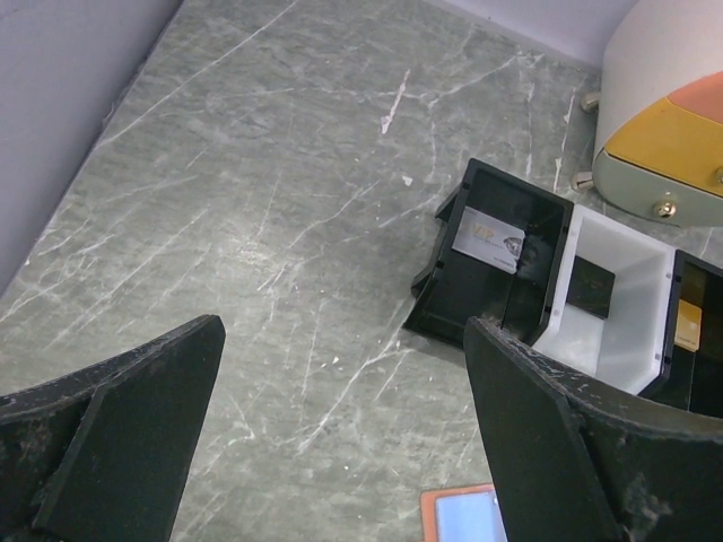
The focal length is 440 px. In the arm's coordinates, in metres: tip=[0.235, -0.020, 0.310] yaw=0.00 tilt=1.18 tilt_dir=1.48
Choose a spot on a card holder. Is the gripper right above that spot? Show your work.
Card holder: pixel (469, 523)
Where the gripper would land: (301, 382)
Error right in the image ≈ 0.164 m
Error up in the image ≈ -0.130 m
Image right, in the arm's axes = (cos(yaw), sin(yaw)) = (cos(0.00), sin(0.00)) = (1.000, 0.000)
Image up, in the arm's axes = (-sin(yaw), cos(yaw)) = (0.000, 1.000)
Move = error right × image right + error up × image up = 0.164 × (1.000, 0.000) + (-0.130) × (0.000, 1.000) = (0.164, -0.130) m
Goal = tip + move = (0.235, -0.020) + (0.164, -0.130) = (0.399, -0.150) m
Distance to move = √(0.164² + (-0.130)²) = 0.209 m
Lined up (within 0.02 m)? 0.209 ≥ 0.02, so no
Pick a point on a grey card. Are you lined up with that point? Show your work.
Grey card: pixel (488, 239)
Where the gripper would land: (301, 382)
Error right in the image ≈ 0.205 m
Error up in the image ≈ 0.161 m
Image right, in the arm's axes = (cos(yaw), sin(yaw)) = (cos(0.00), sin(0.00)) = (1.000, 0.000)
Image up, in the arm's axes = (-sin(yaw), cos(yaw)) = (0.000, 1.000)
Move = error right × image right + error up × image up = 0.205 × (1.000, 0.000) + 0.161 × (0.000, 1.000) = (0.205, 0.161) m
Goal = tip + move = (0.235, -0.020) + (0.205, 0.161) = (0.440, 0.141) m
Distance to move = √(0.205² + 0.161²) = 0.261 m
Lined up (within 0.02 m)? 0.261 ≥ 0.02, so no
